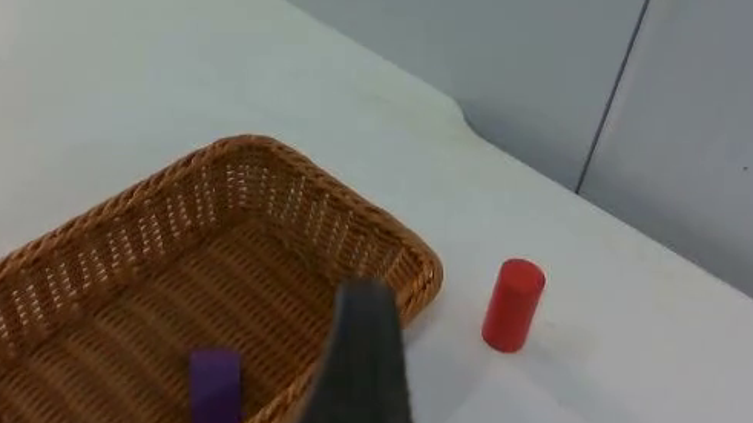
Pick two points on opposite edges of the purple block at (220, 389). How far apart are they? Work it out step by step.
Actual size: about 3.1 cm
Opposite edges: (189, 391), (241, 389)
Size in pixels = sqrt((241 - 189)^2 + (391 - 389)^2) = 52 px
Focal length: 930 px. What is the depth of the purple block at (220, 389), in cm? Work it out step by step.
Depth = focal length * actual size / size in pixels = 930 * 3.1 / 52 = 55.4 cm
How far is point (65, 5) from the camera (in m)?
0.958
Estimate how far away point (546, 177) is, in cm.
85.7
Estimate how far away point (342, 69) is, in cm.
91.4
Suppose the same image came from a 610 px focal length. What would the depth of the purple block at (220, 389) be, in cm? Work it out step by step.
Depth = focal length * actual size / size in pixels = 610 * 3.1 / 52 = 36.4 cm
